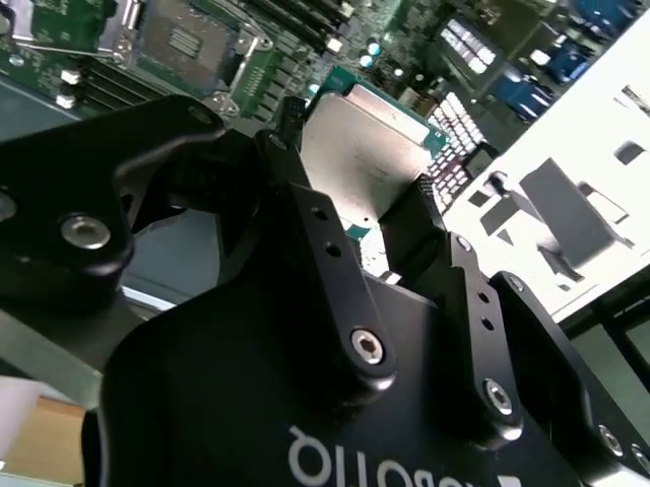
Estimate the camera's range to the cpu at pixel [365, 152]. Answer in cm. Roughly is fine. 14 cm
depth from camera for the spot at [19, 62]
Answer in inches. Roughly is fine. 11 in
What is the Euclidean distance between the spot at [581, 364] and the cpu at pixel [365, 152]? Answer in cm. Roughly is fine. 9 cm
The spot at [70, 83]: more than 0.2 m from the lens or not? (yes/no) Yes
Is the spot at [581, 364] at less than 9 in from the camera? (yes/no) Yes
